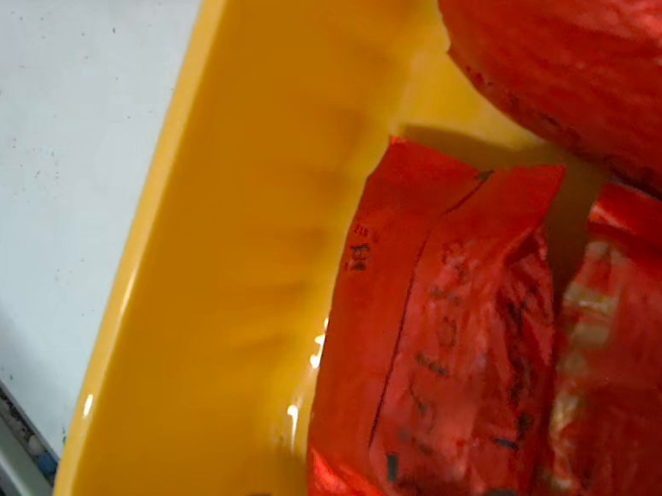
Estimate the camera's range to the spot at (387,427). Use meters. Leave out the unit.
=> 0.122
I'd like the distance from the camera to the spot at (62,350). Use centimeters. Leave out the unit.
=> 23.7
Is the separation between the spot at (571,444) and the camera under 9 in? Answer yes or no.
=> Yes.
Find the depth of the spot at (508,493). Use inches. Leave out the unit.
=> 3.7
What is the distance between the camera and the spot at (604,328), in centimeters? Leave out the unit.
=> 10.7
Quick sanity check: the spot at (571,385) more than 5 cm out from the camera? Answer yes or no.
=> Yes.
